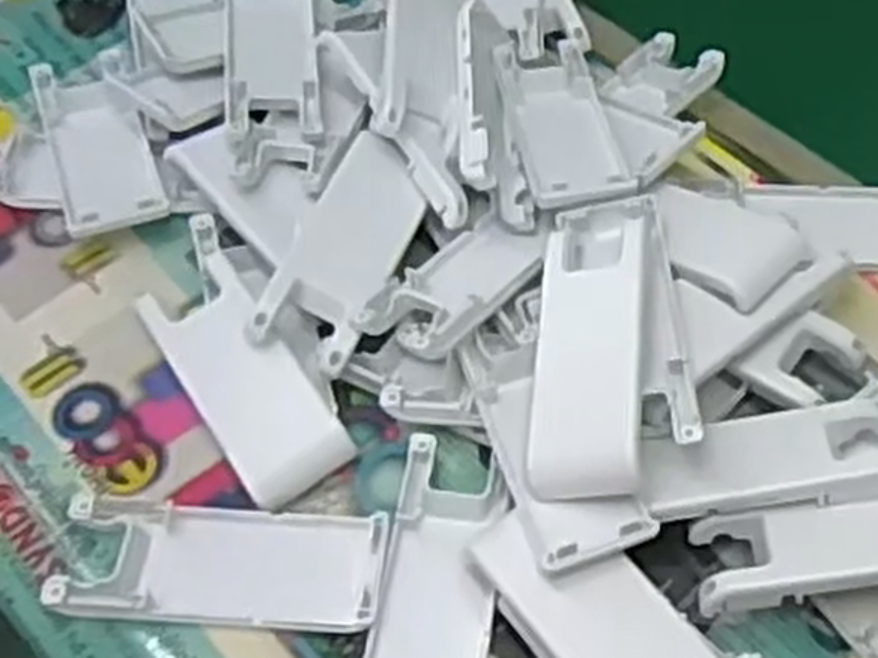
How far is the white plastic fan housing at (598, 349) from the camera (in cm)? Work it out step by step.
Endpoints: (600, 207), (579, 501)
Real span ≈ 10.3 cm
Span in the image = √((600 - 579)² + (501 - 207)²) = 295 px
Focal length ≈ 1210 px
Depth = focal length × real span / span in the image = 1210 × 10.3 / 295 = 42.2 cm
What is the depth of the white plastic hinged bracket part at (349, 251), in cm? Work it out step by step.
Endpoints: (380, 134), (263, 334)
Real span ≈ 8.8 cm
Span in the image = √((380 - 263)² + (334 - 134)²) = 232 px
Depth = focal length × real span / span in the image = 1210 × 8.8 / 232 = 45.9 cm
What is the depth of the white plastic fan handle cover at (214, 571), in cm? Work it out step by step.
Endpoints: (45, 579), (376, 605)
Real span ≈ 11.0 cm
Span in the image = √((376 - 45)² + (605 - 579)²) = 332 px
Depth = focal length × real span / span in the image = 1210 × 11.0 / 332 = 40.1 cm
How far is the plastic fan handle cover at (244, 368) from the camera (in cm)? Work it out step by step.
Endpoints: (190, 219), (341, 469)
Real span ≈ 10.9 cm
Span in the image = √((341 - 190)² + (469 - 219)²) = 292 px
Depth = focal length × real span / span in the image = 1210 × 10.9 / 292 = 45.2 cm
